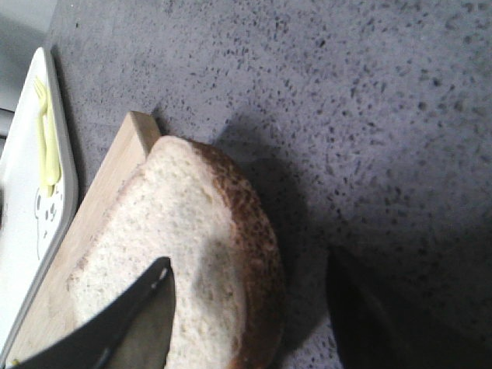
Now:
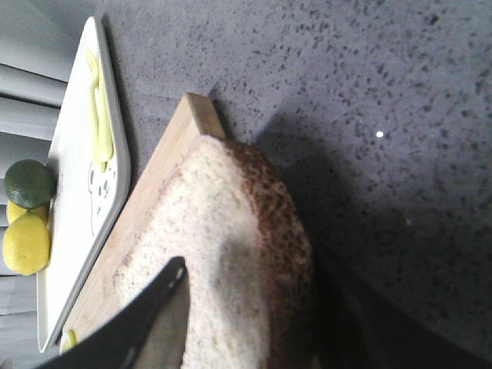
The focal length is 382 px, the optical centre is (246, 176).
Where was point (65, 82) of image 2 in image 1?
[12, 111]
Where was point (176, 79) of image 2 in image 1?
[122, 102]
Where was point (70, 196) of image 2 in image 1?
[15, 225]
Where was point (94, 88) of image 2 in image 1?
[42, 114]
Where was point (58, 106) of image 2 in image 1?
[4, 136]
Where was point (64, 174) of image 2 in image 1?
[8, 204]
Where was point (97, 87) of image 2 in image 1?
[45, 113]
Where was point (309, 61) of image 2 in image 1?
[234, 80]
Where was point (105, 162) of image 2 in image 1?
[52, 185]
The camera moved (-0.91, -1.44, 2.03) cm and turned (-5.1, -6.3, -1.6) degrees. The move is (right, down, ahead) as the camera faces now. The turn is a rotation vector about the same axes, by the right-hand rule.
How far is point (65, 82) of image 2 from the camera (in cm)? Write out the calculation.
Match in image 1: (12, 111)
Lens distortion: small
With the camera's turn undone = (12, 111) rotated by (5.1, 6.3, 1.6) degrees = (65, 74)
Shift in y = 74 - 82 = -8 px, too small to triangulate
Depth: about 57.4 cm
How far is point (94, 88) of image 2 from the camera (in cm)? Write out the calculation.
Match in image 1: (42, 114)
Lens distortion: small
With the camera's turn undone = (42, 114) rotated by (5.1, 6.3, 1.6) degrees = (92, 78)
Shift in y = 78 - 88 = -10 px
Pixels from centre = 78 - 176 = -98 px
Depth = (focal length * move down - pixels from centre * move ahead) / shift = (382 * (-1.44) - (-98) * 2.03) / (-10) = (-550.08 - (-198.94)) / (-10) = -351.14 / (-10) = 35.1 cm
